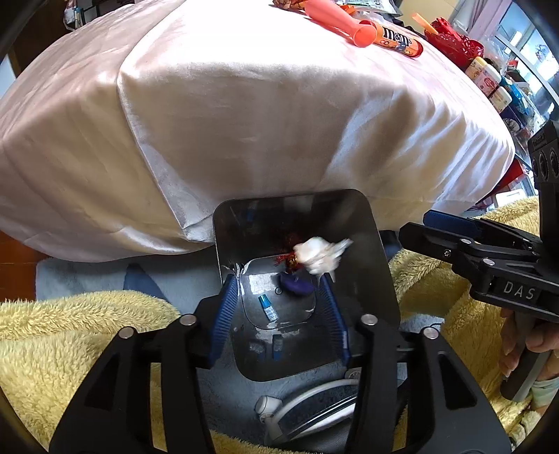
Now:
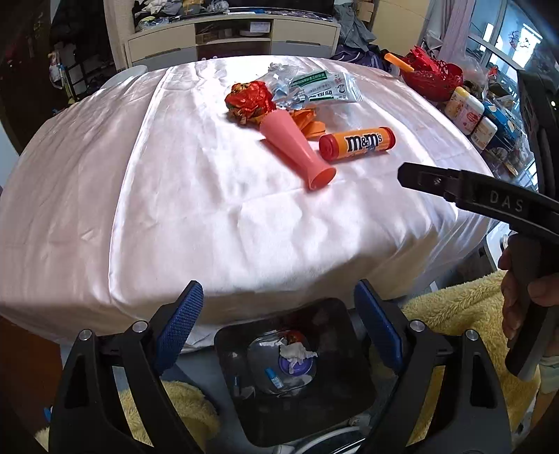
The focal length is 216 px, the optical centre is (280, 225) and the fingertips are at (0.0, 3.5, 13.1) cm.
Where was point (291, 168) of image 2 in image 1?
[333, 31]
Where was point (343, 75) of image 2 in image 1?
out of view
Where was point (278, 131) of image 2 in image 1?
[324, 4]
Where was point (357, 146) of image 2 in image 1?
[391, 36]
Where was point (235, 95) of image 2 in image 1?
out of view
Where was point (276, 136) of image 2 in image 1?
[322, 7]
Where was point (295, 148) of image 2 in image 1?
[339, 15]
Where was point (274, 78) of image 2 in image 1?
out of view
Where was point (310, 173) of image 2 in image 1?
[353, 28]
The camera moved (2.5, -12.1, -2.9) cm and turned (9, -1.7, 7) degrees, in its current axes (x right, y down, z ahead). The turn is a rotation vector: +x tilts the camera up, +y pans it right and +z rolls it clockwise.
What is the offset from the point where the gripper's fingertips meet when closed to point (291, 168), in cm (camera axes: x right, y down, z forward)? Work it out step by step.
In image 1: (333, 31)
Lens distortion: too large to triangulate
Depth by eye ≈ 20.2 cm
Right of the camera ≈ 1.1 cm
Down from the camera ≈ -5.5 cm
From the fingertips = (right, down, depth) − fingertips = (1.1, -5.5, 20.2) − (0.0, 3.5, 13.1) = (1.1, -9.0, 7.1) cm
Is that point where the fingertips would close? no
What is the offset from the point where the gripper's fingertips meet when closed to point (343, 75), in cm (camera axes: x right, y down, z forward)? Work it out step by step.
In image 1: out of view, so can't triangulate
Depth by eye ≈ 20.7 cm
Right of the camera ≈ 7.6 cm
Down from the camera ≈ -18.1 cm
From the fingertips = (right, down, depth) − fingertips = (7.6, -18.1, 20.7) − (0.0, 3.5, 13.1) = (7.6, -21.6, 7.6) cm
Is that point where the fingertips would close? no
